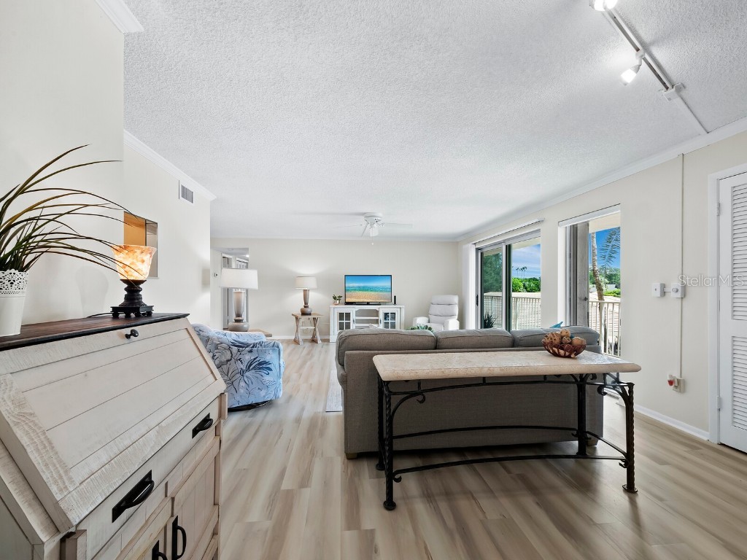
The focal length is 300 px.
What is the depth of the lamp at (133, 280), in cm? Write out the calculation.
Edge pixels: (134, 245), (132, 317)
True size ≈ 29.5 cm
Size in pixels = √((134 - 132)² + (317 - 245)²) = 72 px
Distance = focal length · true size / size in pixels = 300 · 29.5 / 72 = 122.9 cm
